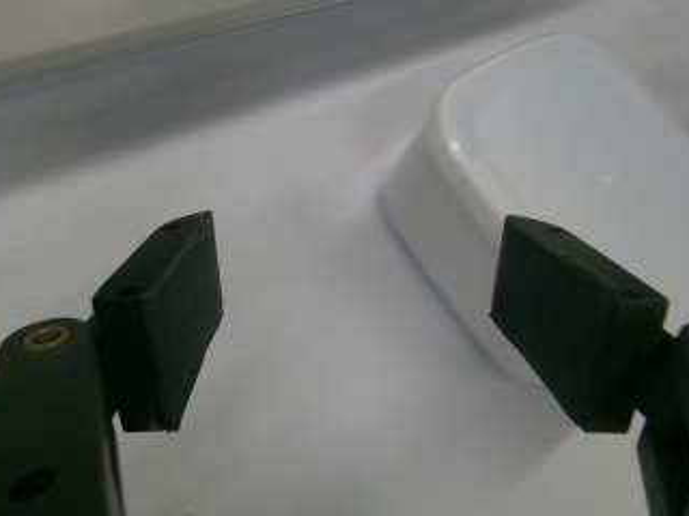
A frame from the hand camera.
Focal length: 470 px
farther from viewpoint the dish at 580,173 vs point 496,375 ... Point 496,375
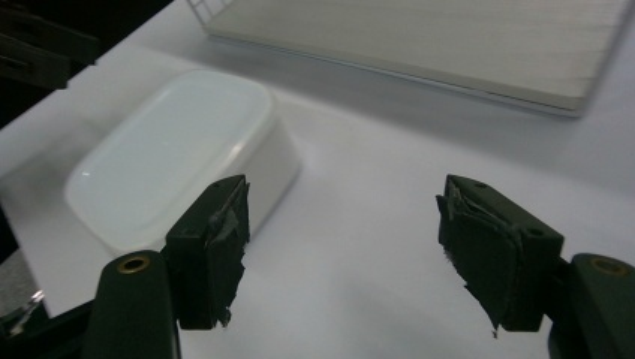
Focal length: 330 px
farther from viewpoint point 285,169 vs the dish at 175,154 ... Point 285,169
